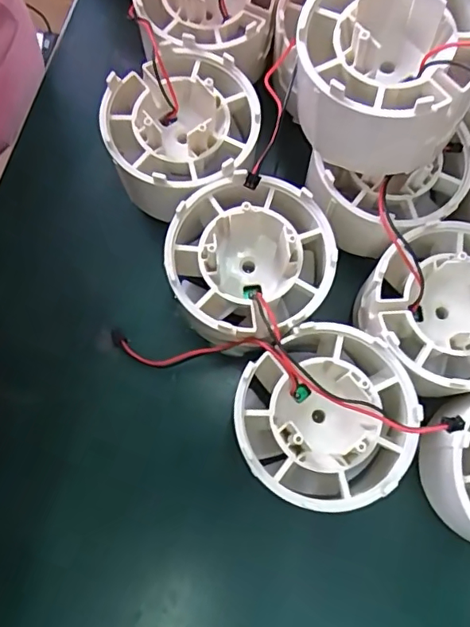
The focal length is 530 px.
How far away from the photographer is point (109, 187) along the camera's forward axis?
0.209 metres

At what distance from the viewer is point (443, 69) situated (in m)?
0.134

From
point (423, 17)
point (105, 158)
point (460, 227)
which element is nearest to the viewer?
point (423, 17)

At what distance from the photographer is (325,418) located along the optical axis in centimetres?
16.4

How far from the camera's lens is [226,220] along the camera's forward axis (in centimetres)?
16.8

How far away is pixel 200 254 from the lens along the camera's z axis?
0.164 meters

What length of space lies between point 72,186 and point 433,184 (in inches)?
5.39

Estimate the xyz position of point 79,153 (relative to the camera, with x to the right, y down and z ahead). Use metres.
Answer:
(-0.063, -0.065, 0.215)

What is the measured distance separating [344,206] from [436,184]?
3.4 cm

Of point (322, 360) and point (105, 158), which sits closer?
point (322, 360)

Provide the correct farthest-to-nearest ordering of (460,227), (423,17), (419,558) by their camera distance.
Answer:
(419,558) → (460,227) → (423,17)

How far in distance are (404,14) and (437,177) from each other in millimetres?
50

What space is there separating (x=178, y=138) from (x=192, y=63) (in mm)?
26

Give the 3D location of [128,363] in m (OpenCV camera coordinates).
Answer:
(-0.038, 0.018, 0.193)

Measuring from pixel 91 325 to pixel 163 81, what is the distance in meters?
0.088

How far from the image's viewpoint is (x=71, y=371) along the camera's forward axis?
0.190 meters

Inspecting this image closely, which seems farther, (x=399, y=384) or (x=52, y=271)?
(x=52, y=271)

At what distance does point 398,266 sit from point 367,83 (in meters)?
0.058

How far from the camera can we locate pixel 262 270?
175 mm

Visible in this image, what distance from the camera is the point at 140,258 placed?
199 mm

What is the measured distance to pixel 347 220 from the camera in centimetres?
17.2

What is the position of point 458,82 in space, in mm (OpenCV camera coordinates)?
(57, -59, 134)

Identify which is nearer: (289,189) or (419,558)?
(289,189)
